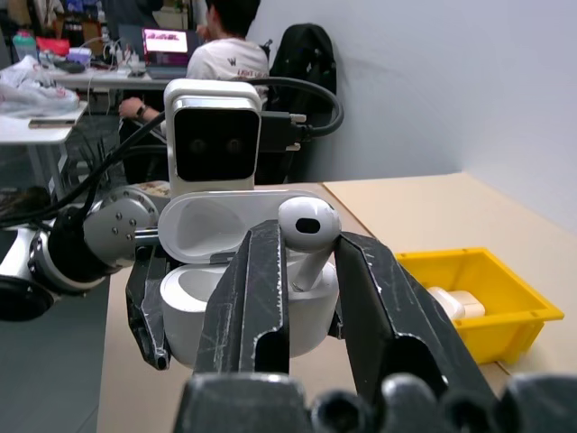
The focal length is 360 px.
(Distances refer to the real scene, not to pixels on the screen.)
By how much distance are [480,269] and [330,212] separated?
16.49 inches

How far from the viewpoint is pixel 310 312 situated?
0.113m

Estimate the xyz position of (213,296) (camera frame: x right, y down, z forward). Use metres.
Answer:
(-0.013, 0.015, 0.066)

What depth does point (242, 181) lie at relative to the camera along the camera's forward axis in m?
0.189

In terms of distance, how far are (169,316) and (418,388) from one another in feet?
0.274

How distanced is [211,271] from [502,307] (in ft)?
1.294

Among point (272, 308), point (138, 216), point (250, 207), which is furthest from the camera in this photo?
point (138, 216)

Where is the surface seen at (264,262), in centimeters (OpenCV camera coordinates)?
(-0.4, 1.0, 7.2)

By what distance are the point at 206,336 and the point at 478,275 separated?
18.28 inches

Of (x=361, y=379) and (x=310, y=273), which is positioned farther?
(x=310, y=273)

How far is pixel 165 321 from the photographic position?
0.117 meters

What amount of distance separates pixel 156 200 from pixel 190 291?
14.3 cm

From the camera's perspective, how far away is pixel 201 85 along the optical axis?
17.4 centimetres

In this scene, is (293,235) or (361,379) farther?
(293,235)

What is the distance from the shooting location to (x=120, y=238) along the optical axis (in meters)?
0.258

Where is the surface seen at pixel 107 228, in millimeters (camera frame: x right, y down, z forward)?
(-127, 10, 257)

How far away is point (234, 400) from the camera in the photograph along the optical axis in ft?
0.150

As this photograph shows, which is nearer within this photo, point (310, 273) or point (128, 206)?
point (310, 273)

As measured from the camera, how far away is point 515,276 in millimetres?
401

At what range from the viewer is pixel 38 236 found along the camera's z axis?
0.287 m

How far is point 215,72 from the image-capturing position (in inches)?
50.04

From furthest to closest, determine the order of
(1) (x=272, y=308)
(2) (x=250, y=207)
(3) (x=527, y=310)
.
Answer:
(3) (x=527, y=310), (2) (x=250, y=207), (1) (x=272, y=308)

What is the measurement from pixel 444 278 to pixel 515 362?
0.370 feet
